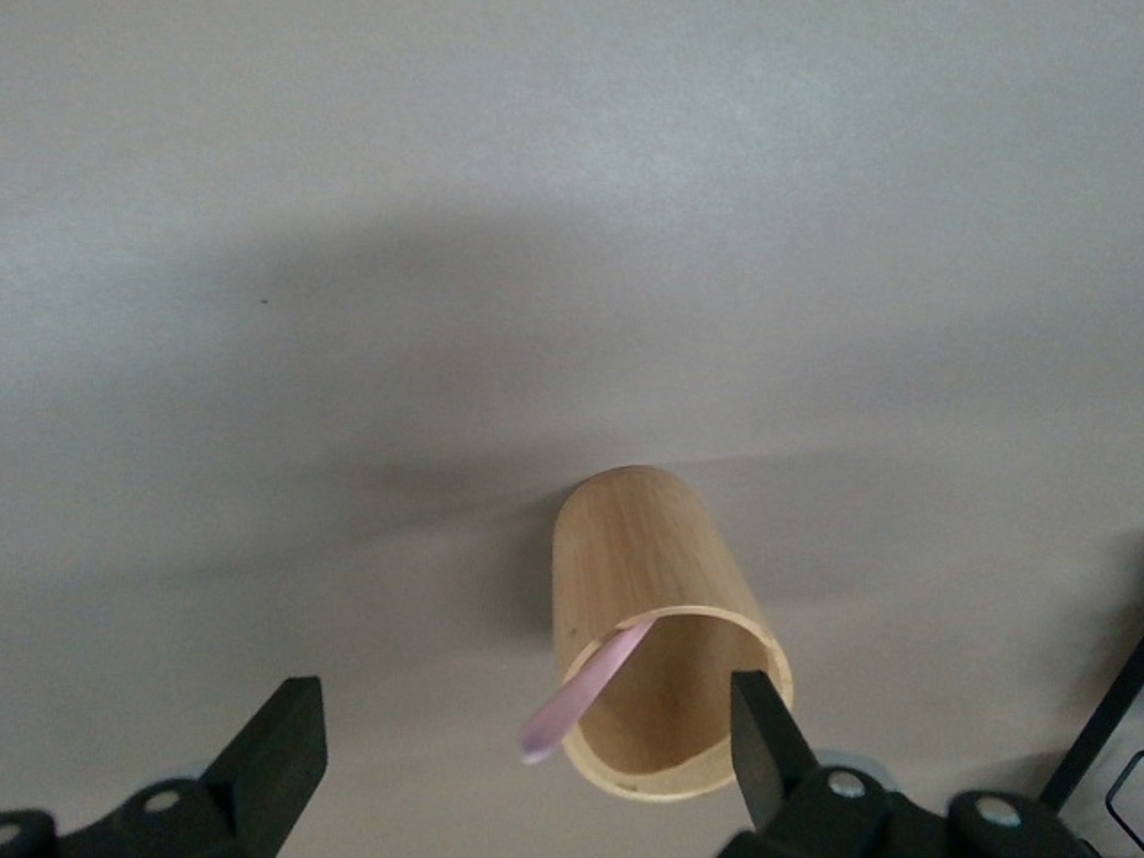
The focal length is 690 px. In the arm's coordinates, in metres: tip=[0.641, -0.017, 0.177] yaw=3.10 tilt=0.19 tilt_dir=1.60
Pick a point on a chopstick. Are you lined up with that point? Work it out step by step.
Chopstick: pixel (576, 696)
Spot straight below the gripper: (544, 447)
Offset right in the image ≈ 0.011 m
Offset up in the image ≈ -0.026 m
Image right, in the arm's axes = (cos(yaw), sin(yaw)) = (cos(3.10), sin(3.10)) = (-0.999, 0.042)
Image up, in the arm's axes = (-sin(yaw), cos(yaw)) = (-0.042, -0.999)
Move = offset right × image right + offset up × image up = 0.011 × (-0.999, 0.042) + (-0.026) × (-0.042, -0.999) = (-0.010, 0.026) m
Target = tip + move = (0.641, -0.017) + (-0.010, 0.026) = (0.631, 0.009) m
Distance to move = √((-0.010)² + 0.026²) = 0.028 m
Lined up (within 0.02 m)? 0.028 ≥ 0.02, so no
